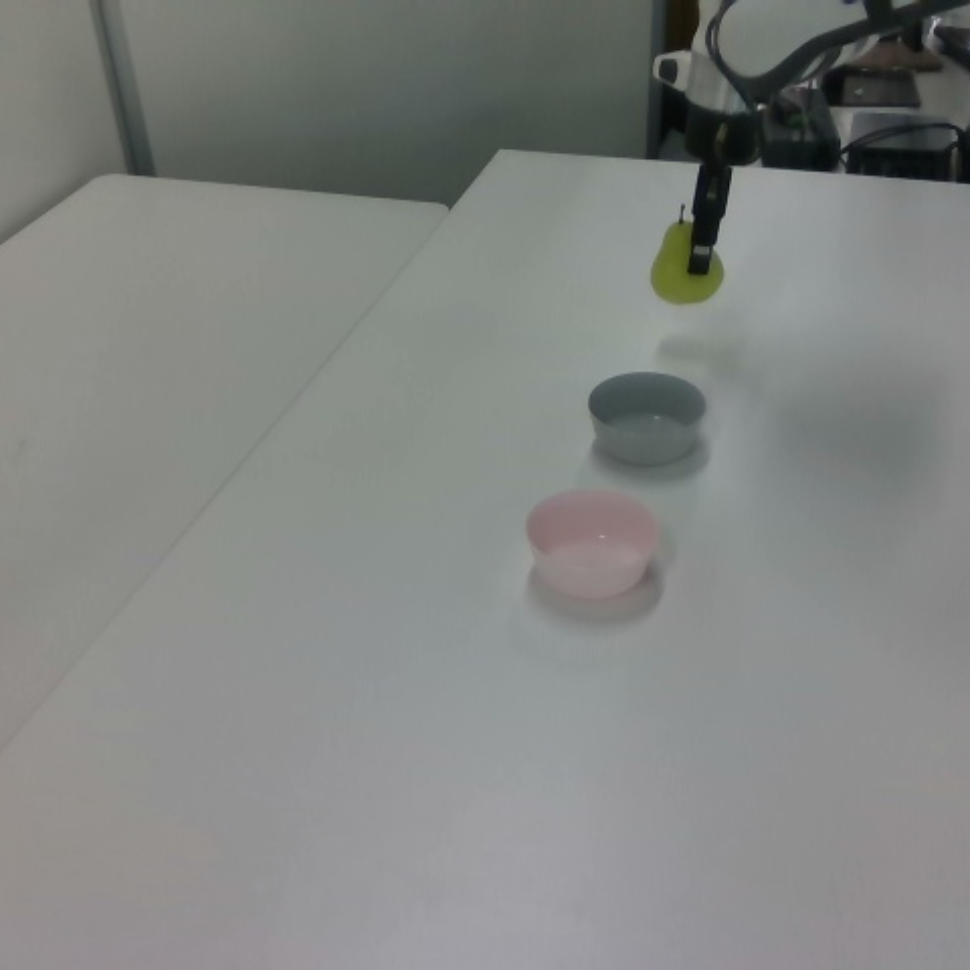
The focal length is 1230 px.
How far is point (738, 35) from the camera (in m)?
1.068
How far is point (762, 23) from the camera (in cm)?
105.2
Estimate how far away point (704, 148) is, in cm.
125.2
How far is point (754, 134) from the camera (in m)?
1.246
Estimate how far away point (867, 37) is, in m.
1.014
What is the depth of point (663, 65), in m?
1.271
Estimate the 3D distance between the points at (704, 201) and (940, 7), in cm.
31.7
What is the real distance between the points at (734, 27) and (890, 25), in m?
0.132
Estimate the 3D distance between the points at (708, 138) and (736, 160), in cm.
3.8
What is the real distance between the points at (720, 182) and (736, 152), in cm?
3.3
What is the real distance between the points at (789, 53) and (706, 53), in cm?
16.0
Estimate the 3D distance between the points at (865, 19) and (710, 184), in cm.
27.7
